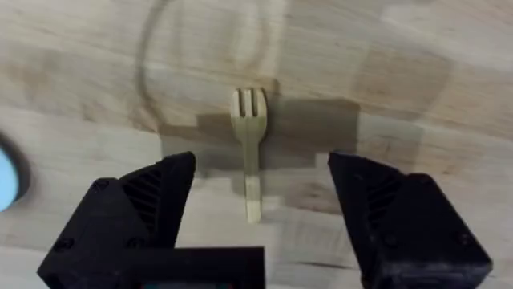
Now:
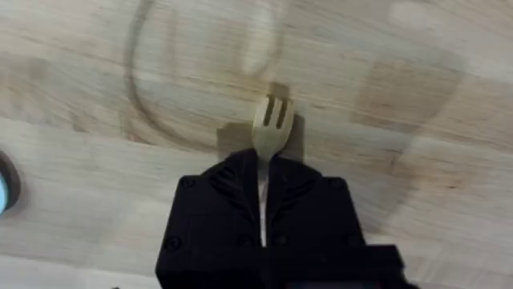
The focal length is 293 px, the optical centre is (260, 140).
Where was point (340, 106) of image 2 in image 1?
[336, 93]
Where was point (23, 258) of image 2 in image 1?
[31, 249]
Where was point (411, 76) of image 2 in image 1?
[403, 64]
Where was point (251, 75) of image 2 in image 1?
[252, 63]
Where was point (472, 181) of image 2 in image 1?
[466, 166]
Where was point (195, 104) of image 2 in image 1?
[199, 93]
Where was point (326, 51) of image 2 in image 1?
[322, 40]
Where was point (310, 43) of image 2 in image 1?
[307, 33]
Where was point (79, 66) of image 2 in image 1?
[90, 57]
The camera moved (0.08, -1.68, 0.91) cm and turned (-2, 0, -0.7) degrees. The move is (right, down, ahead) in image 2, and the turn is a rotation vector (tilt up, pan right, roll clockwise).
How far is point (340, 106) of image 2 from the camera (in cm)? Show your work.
Match in image 1: (336, 93)
Lens distortion: small
Without the rotation = (336, 93) rotated by (2, 0, 0.7) degrees = (337, 83)
Disparity in y = 83 - 106 = -23 px
Pixels from centre = 83 - 140 = -57 px
Depth = (focal length * move down - pixels from centre * move ahead) / disparity = (293 * (-1.68) - (-57) * 0.91) / (-23) = (-492.24 - (-51.87)) / (-23) = -440.37 / (-23) = 19.1 cm
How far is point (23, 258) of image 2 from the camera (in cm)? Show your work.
Match in image 1: (31, 249)
Lens distortion: small
Without the rotation = (31, 249) rotated by (2, 0, 0.7) degrees = (33, 235)
Disparity in y = 235 - 258 = -23 px
Pixels from centre = 235 - 140 = 95 px
Depth = (focal length * move down - pixels from centre * move ahead) / disparity = (293 * (-1.68) - 95 * 0.91) / (-23) = (-492.24 - 86.45) / (-23) = -578.69 / (-23) = 25.2 cm
